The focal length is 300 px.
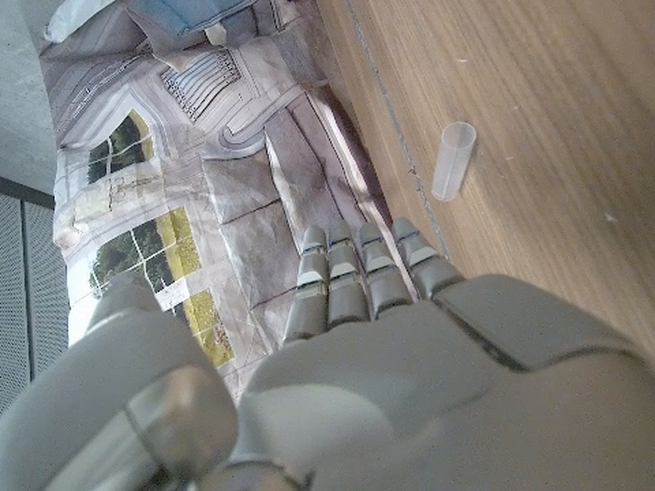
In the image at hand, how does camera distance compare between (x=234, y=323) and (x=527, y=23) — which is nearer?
(x=527, y=23)

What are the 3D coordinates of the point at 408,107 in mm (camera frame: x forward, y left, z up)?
(331, -85, 135)

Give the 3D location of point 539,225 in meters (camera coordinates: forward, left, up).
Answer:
(0.175, -0.118, 0.010)

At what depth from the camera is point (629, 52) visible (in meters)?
0.105

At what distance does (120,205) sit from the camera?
2.235 ft

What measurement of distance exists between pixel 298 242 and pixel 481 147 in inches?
20.12

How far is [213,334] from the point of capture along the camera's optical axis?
612mm

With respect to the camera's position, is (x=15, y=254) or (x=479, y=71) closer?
(x=479, y=71)

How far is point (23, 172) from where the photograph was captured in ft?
4.260

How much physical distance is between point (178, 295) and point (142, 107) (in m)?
0.493

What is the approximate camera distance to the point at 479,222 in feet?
0.810

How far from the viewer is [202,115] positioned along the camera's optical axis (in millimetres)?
765

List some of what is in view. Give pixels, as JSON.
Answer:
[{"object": "small clear tube", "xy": [456, 161]}]

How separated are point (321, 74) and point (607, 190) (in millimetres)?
704

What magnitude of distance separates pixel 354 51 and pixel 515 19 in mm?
426

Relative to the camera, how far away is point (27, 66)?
94.1 cm

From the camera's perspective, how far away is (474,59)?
7.51 inches

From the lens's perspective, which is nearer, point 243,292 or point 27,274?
point 243,292
